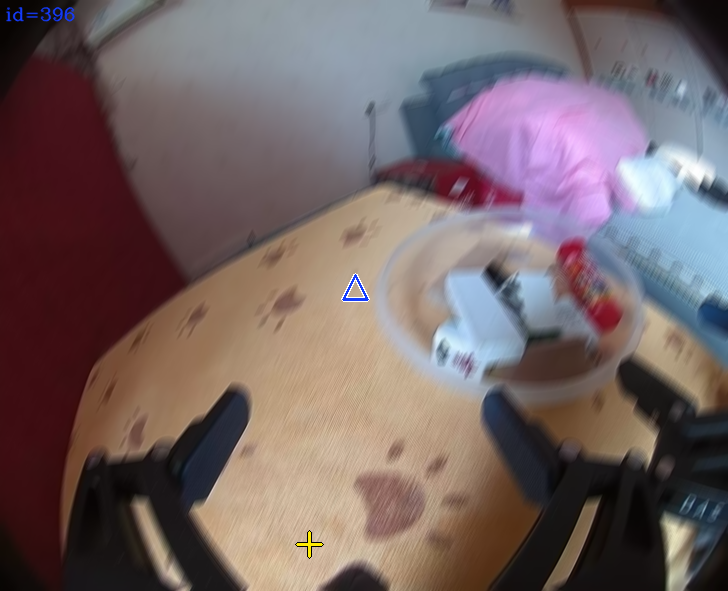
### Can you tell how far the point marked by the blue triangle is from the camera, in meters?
about 0.292 meters

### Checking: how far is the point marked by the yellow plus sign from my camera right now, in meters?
about 0.119 meters

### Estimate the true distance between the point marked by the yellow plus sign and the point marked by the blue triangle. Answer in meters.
about 0.238 meters

